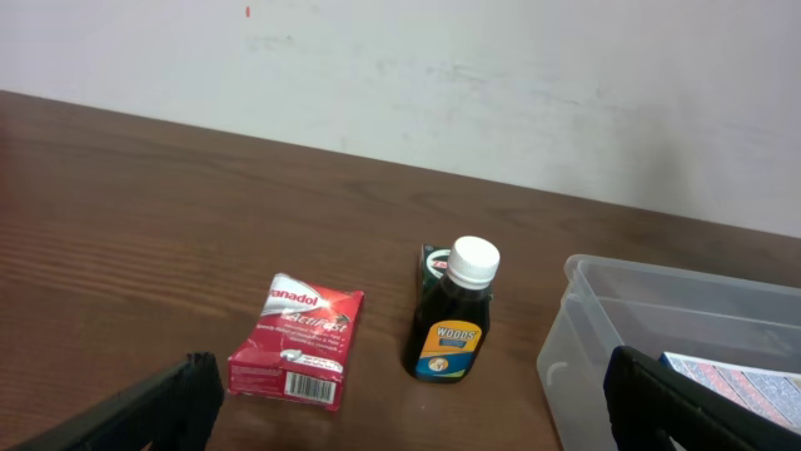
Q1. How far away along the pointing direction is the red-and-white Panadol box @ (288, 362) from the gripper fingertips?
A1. 4.5 inches

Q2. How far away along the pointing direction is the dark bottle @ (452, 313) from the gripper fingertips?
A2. 5.4 inches

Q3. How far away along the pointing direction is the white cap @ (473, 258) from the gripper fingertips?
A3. 5.6 inches

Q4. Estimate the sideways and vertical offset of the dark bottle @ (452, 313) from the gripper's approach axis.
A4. 1.2 inches to the right, 3.6 inches down

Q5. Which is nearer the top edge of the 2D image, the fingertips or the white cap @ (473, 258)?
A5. The white cap @ (473, 258)

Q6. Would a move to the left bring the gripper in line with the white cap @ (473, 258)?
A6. No

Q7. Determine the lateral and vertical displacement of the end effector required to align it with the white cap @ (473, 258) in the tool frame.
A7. 1.7 inches to the right, 2.1 inches down

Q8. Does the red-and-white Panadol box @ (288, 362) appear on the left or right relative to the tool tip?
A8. Left

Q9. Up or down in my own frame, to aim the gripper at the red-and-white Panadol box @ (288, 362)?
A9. Down

